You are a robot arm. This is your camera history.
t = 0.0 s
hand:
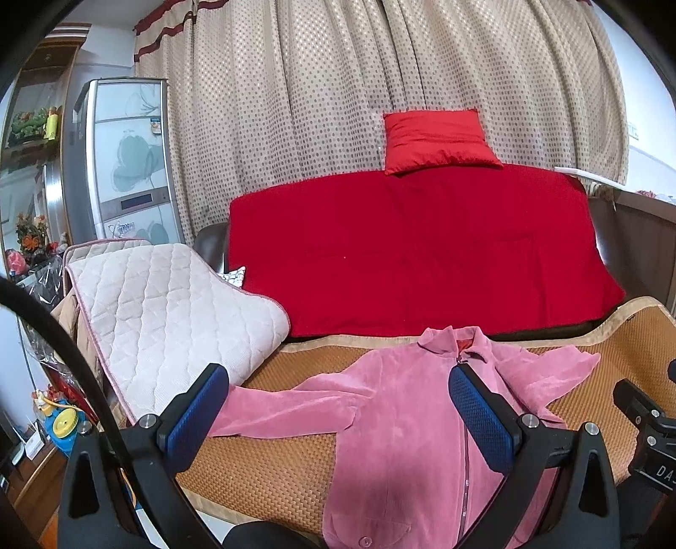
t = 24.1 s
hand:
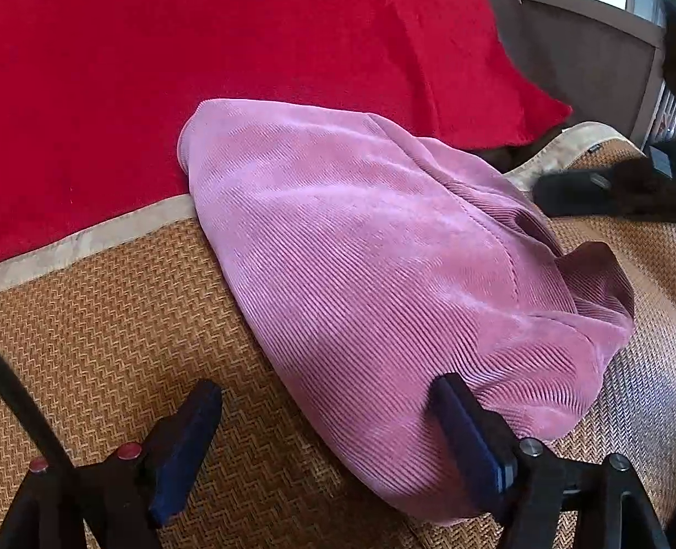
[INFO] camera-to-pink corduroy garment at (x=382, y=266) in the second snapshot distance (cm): 14.2
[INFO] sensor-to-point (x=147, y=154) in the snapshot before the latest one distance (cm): 92.8
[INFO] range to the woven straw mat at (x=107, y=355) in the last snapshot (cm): 16.8
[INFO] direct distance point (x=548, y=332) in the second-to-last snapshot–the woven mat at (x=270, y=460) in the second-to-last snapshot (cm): 76.4
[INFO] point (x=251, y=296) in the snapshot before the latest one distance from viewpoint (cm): 78.4
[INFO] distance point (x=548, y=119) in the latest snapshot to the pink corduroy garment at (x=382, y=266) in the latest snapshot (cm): 57.5
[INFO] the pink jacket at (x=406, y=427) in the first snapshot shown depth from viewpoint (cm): 40.9
